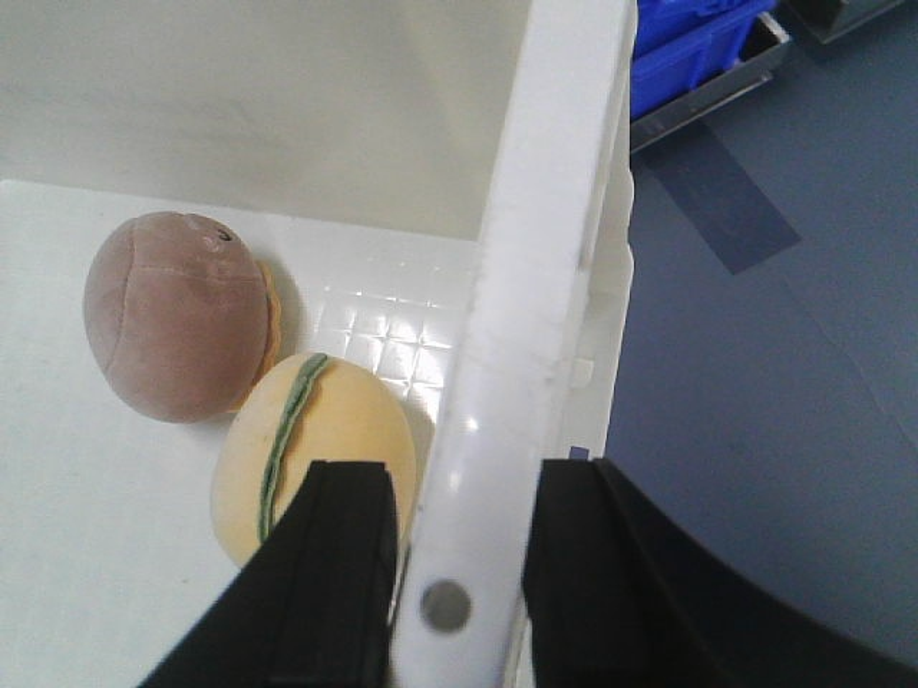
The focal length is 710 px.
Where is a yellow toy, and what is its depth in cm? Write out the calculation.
Pixel: (309, 437)
Endpoints: (217, 465), (414, 444)
Size in the image = sqrt((414 - 217)**2 + (465 - 444)**2) = 198 px
True size ~ 7.8 cm
Distance from the camera = focal length * true size / size in the image = 710 * 7.8 / 198 = 28.0 cm
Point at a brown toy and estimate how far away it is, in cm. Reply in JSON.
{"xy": [174, 317], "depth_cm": 29.1}
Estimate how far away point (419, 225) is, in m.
0.342
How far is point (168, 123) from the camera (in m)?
0.305
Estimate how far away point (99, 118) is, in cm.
31.5
